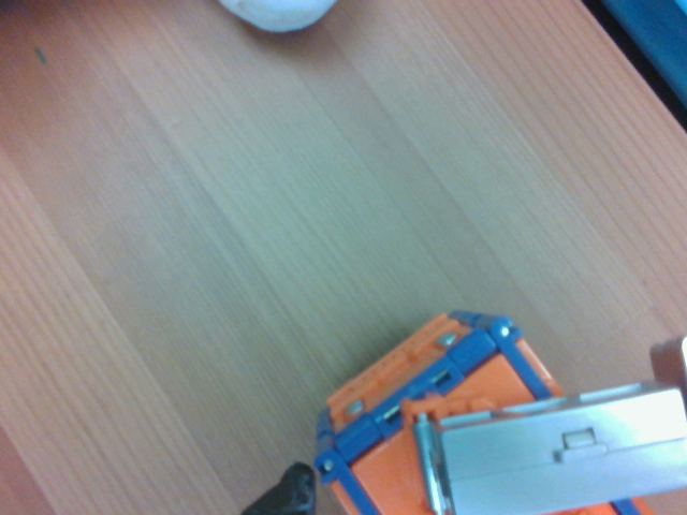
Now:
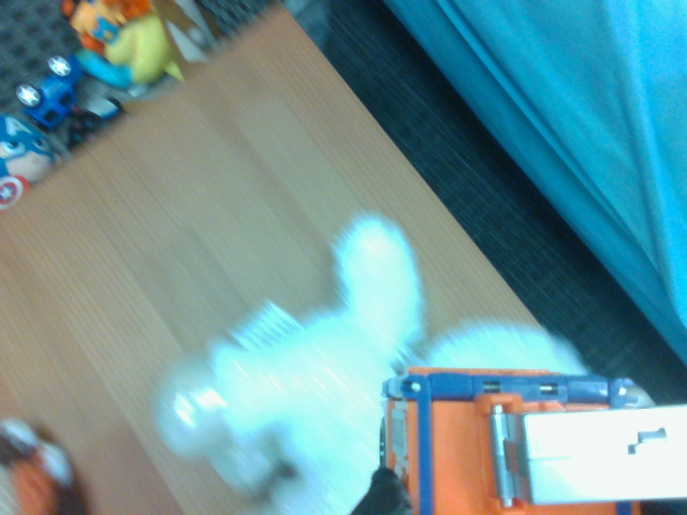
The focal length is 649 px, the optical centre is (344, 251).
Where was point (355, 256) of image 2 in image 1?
out of view
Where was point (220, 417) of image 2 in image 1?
out of view
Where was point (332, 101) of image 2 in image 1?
out of view
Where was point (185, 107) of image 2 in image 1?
out of view
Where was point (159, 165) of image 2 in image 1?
out of view
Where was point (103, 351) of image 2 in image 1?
out of view
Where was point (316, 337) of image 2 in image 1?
out of view
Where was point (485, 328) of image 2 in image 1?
out of view
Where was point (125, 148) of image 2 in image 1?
out of view
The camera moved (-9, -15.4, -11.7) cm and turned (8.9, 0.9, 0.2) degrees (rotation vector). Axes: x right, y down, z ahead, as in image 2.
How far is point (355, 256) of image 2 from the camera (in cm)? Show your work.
Same point in image 1: out of view, so can't triangulate
Estimated depth ≈ 43.0 cm
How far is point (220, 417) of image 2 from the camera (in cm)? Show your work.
Same point in image 1: out of view, so can't triangulate
Estimated depth ≈ 39.9 cm
